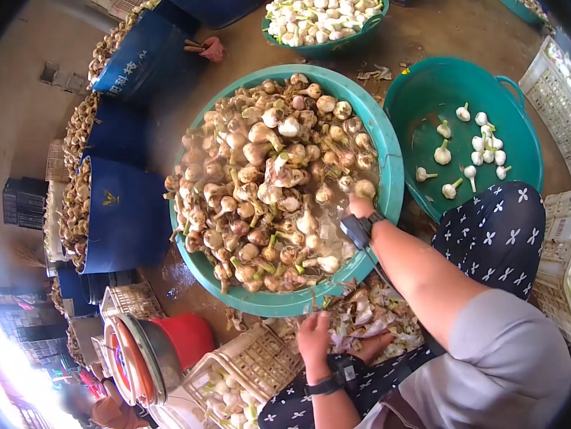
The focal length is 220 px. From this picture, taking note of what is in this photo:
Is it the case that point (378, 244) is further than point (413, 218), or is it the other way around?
point (413, 218)

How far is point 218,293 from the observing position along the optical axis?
602mm

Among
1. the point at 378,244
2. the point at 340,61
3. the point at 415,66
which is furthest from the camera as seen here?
the point at 340,61

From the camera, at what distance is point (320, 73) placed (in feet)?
1.769

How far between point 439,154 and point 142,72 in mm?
1340

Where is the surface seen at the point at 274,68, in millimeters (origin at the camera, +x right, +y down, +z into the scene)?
(-33, -463, 588)

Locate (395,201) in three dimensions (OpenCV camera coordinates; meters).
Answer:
(0.244, -0.030, 0.447)

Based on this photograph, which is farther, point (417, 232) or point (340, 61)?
point (340, 61)

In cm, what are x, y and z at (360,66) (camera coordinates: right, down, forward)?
(30.5, -60.1, 70.7)

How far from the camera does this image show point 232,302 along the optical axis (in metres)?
0.580

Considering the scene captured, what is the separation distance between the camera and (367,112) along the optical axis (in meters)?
0.486

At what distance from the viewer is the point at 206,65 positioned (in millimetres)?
1072

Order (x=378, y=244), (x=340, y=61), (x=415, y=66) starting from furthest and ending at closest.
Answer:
(x=340, y=61)
(x=415, y=66)
(x=378, y=244)

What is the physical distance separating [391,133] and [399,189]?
137mm

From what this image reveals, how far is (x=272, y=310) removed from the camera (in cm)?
53.7

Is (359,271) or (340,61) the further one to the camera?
(340,61)

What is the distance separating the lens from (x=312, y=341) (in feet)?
1.272

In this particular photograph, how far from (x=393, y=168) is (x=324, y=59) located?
2.136 ft

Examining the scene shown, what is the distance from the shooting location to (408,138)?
0.604 metres

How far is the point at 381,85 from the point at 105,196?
118.8 cm

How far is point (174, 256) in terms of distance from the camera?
100.3 cm

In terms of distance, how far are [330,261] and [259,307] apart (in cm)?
22.4

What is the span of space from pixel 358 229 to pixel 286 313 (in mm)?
300
